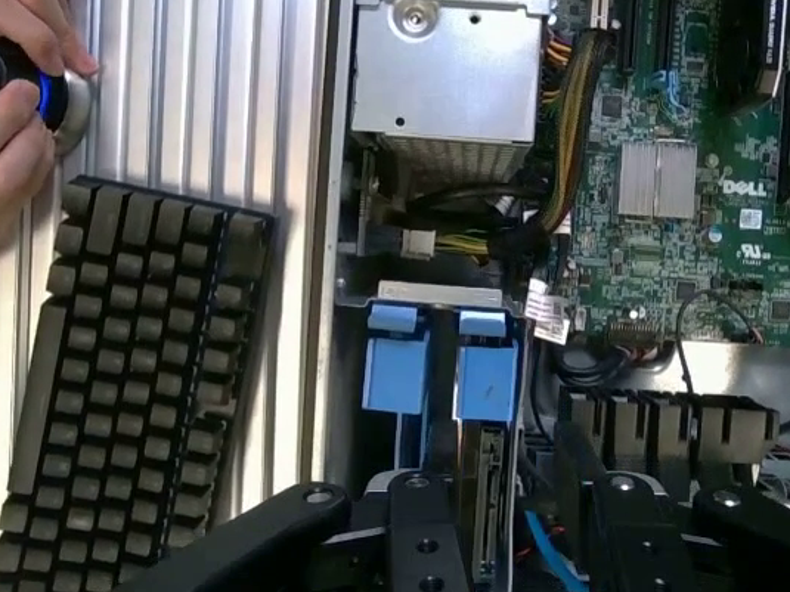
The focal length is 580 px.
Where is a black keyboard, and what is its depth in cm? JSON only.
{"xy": [148, 316], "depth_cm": 33.5}
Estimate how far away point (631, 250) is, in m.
0.346
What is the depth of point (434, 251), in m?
0.270
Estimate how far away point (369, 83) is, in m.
0.198
